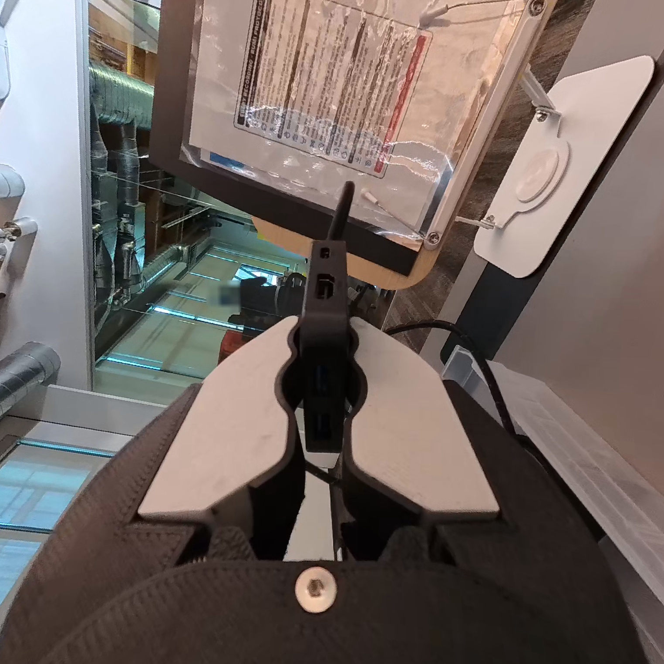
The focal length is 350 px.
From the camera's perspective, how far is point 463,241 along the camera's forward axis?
2082 mm

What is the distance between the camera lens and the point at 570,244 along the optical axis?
0.38 meters

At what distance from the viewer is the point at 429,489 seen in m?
0.07

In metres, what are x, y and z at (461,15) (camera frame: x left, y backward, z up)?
(-0.114, -0.321, 0.277)

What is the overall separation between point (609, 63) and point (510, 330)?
0.30 m

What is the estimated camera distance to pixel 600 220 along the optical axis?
0.35 metres

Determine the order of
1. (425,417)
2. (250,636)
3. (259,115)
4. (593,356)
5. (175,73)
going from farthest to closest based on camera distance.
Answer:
(175,73) → (259,115) → (593,356) → (425,417) → (250,636)

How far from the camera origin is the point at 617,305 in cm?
30.9

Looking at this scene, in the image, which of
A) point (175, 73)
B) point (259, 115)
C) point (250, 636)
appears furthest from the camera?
point (175, 73)

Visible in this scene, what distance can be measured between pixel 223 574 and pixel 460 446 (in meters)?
0.05

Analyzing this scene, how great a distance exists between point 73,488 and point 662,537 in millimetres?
3587

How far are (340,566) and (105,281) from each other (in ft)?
13.95

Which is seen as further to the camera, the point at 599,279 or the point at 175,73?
the point at 175,73

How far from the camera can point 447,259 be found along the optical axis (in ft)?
7.32

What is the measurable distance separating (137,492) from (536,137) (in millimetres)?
580

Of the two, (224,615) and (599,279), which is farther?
(599,279)

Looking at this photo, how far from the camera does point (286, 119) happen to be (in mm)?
387

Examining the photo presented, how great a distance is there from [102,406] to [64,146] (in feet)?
6.67

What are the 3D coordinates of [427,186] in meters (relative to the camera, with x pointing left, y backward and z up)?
(-0.100, -0.372, 0.150)

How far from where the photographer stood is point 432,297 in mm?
2311

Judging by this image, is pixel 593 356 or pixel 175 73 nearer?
pixel 593 356

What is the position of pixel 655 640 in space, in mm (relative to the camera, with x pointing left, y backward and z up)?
(-209, -221, -200)

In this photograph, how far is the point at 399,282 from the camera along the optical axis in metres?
0.42
